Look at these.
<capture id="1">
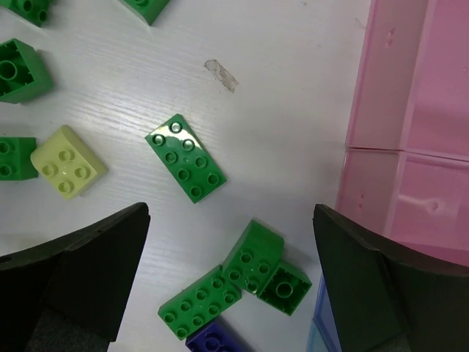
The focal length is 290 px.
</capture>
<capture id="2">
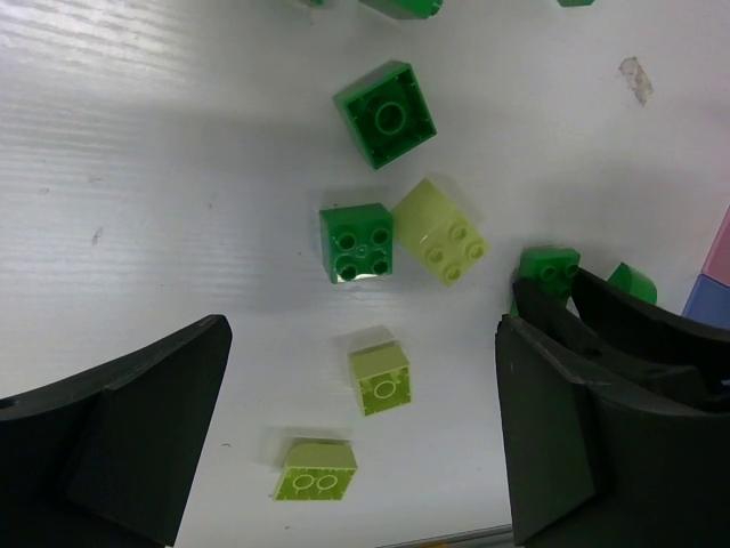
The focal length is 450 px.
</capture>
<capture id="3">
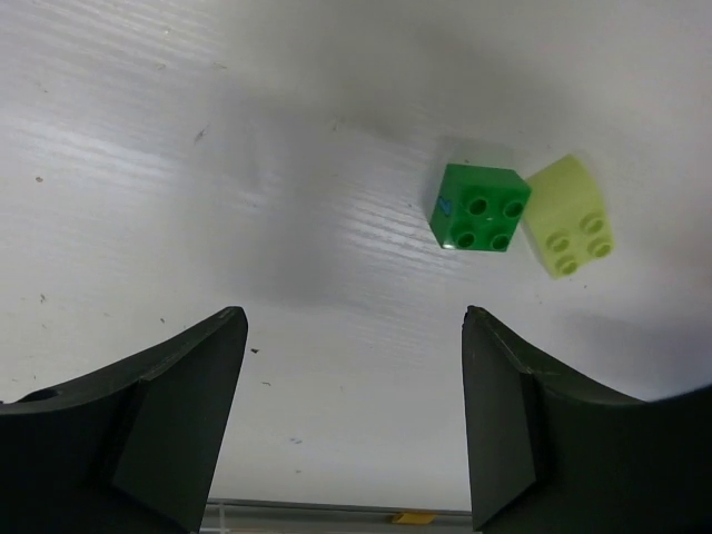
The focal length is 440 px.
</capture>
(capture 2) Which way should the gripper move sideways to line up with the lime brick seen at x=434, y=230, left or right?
Right.

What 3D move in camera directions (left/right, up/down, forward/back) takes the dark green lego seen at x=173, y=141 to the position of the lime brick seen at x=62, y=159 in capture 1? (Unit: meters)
Left by 0.076 m, down by 0.014 m and back by 0.015 m.

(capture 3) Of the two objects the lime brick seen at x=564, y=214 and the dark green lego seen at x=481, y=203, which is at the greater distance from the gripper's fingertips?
The lime brick.

